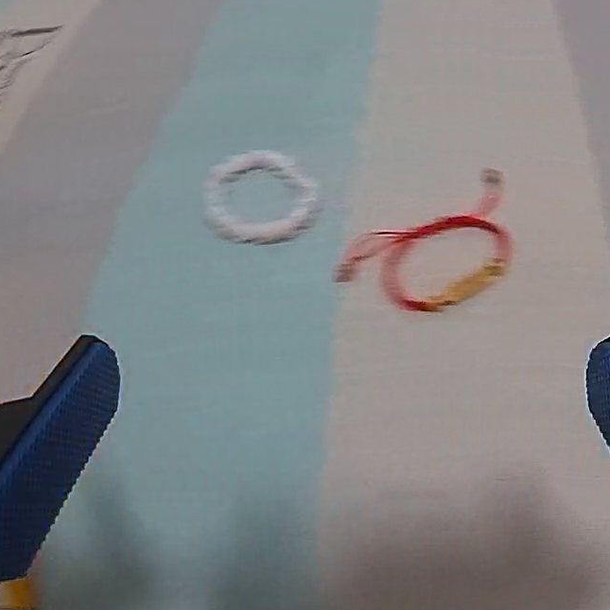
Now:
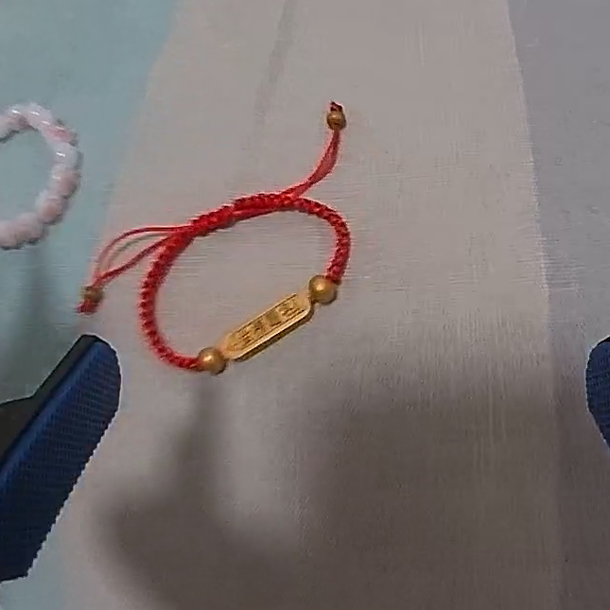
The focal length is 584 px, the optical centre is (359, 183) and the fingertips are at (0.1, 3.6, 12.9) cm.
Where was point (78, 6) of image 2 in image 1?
[284, 84]
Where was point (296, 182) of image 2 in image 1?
[473, 209]
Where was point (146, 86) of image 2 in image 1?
[358, 147]
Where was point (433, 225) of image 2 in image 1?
[555, 238]
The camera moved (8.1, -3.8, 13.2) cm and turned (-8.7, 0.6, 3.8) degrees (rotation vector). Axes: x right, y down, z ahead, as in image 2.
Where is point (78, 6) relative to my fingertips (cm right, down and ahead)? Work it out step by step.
In image 1: (284, 84)
Lens distortion: too large to triangulate
Depth by eye ≈ 26.6 cm
Right of the camera ≈ -14.5 cm
Down from the camera ≈ -9.2 cm
From the fingertips = (right, down, depth) - fingertips = (-14.5, -9.2, 26.6) - (0.1, 3.6, 12.9) = (-14.6, -12.8, 13.7) cm
Between the fingers? no
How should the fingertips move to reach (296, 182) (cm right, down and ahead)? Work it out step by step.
In image 1: (473, 209)
Lens distortion: small
Without the rotation = (473, 209) rotated by (8.7, -0.6, -3.8) degrees = (466, 113)
Shift in x = 466 - 296 = 170 px
Pixels from centre = 466 - 359 = 107 px
Depth = (focal length · move right - pixels from centre · move ahead) / shift = (584 · 8.1 - 107 · 13.2) / 170 = (4730.4 - 1412.4) / 170 = 3318 / 170 = 19.5 cm
Right of the camera = (x - centre x) · depth / focal length = (296 - 359) · 19.5 / 584 = -2.1 cm
Down from the camera = (y - centre y) · depth / focal length = (182 - 183) · 19.5 / 584 = 0.0 cm
From the fingertips = (right, down, depth) - fingertips = (-2.1, 0.0, 19.5) - (0.1, 3.6, 12.9) = (-2.2, -3.6, 6.6) cm
Between the fingers? no
